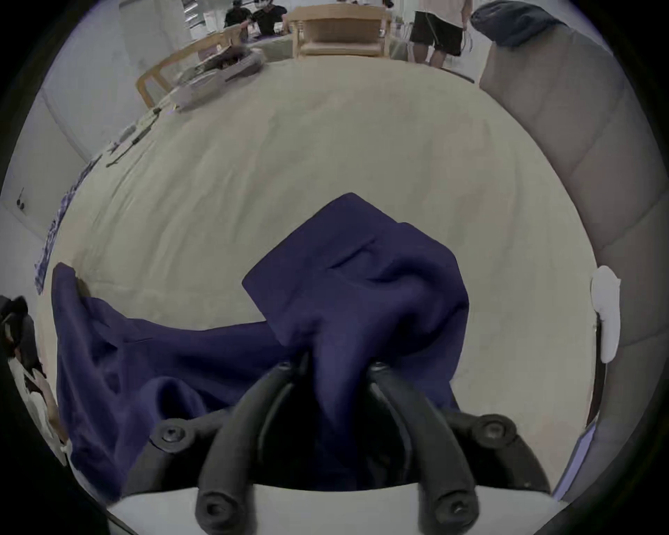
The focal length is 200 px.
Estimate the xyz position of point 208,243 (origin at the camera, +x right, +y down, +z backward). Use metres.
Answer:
(-0.103, -0.020, -0.141)

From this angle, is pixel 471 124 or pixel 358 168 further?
pixel 471 124

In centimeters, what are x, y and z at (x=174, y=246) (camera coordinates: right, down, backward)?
(-14.5, -2.0, -14.1)

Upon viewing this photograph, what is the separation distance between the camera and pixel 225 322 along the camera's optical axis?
0.392 feet

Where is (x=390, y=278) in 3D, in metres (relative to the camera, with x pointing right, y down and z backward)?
(0.033, 0.006, -0.113)

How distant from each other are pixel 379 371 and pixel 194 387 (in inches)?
5.22

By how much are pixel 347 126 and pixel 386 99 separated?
135 mm

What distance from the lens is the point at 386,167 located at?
0.170 metres

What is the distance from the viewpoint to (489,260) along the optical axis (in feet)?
0.448

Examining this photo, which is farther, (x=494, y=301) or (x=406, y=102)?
(x=406, y=102)

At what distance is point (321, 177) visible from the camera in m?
0.163

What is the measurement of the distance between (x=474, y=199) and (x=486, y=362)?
0.151m

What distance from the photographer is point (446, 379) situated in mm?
105

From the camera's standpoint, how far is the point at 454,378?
0.106 meters

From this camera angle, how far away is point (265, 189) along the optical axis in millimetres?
159

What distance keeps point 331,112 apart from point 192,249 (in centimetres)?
23.7

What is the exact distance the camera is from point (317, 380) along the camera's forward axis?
0.088m

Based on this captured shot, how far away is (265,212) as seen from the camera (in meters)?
0.150

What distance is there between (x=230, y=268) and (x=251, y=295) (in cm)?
2.9

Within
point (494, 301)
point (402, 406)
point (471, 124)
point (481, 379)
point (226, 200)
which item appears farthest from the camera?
point (471, 124)

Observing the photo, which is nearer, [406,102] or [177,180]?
[177,180]

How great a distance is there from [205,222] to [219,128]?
18.3 cm

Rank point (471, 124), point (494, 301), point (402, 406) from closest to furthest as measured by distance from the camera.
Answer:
point (402, 406) → point (494, 301) → point (471, 124)
